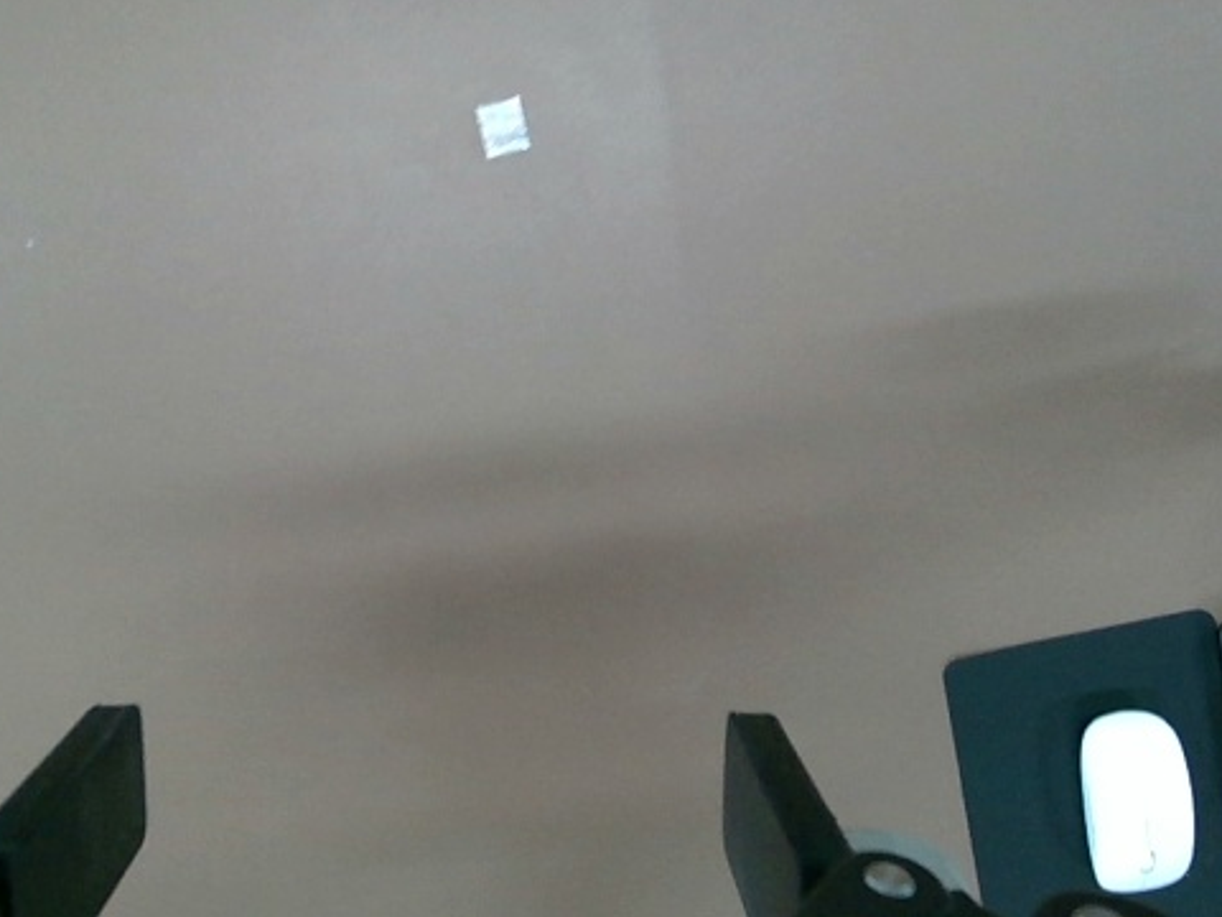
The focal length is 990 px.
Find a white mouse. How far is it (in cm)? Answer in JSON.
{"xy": [1136, 801], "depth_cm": 57.8}
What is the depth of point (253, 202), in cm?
56.6
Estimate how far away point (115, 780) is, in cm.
14.1
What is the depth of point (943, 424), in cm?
57.2
